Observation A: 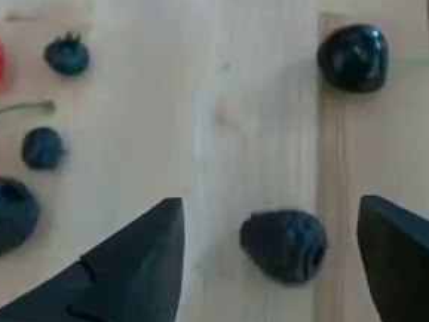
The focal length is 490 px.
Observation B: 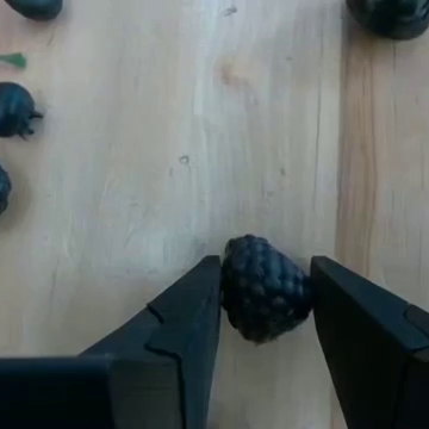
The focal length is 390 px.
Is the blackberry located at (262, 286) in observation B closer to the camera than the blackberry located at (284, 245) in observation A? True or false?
true
